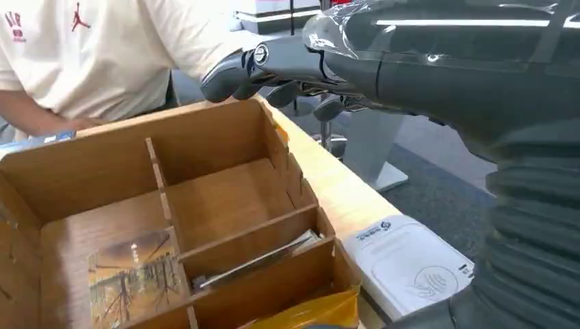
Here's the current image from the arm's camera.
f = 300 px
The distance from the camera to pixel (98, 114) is 720 millimetres.
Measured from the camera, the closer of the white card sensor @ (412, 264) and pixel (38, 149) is pixel (38, 149).
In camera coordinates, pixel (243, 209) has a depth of 260 millimetres.
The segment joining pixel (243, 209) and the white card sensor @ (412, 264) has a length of 149 millimetres.
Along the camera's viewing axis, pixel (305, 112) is 2404 millimetres out.
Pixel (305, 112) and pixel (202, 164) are 2181 millimetres apart.
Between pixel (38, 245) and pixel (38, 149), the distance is 74 millimetres.
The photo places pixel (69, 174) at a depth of 227 millimetres.
